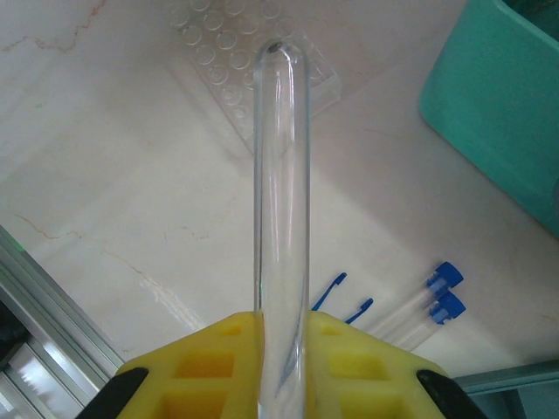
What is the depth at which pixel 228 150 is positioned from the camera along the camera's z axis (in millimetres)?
267

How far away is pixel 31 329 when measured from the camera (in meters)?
0.276

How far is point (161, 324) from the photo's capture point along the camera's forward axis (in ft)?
0.850

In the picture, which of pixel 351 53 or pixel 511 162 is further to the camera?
pixel 351 53

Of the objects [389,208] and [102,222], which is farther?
[102,222]

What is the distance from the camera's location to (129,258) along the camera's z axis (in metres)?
0.269

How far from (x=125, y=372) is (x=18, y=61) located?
0.359 m

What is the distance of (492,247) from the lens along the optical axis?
9.09 inches

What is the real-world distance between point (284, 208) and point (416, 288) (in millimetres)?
190

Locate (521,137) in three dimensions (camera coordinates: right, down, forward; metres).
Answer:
(0.125, -0.037, 0.175)

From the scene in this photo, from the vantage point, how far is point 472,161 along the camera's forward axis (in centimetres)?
23.3

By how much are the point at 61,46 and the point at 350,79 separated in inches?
10.06

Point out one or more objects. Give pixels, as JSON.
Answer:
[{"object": "bare glass tube", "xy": [281, 175]}]

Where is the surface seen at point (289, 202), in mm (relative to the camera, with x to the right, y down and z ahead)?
(3, -2, 79)

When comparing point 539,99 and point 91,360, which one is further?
point 91,360

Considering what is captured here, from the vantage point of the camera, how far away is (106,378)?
0.853 feet

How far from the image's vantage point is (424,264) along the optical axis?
0.775 ft

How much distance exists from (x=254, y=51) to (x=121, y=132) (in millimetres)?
127
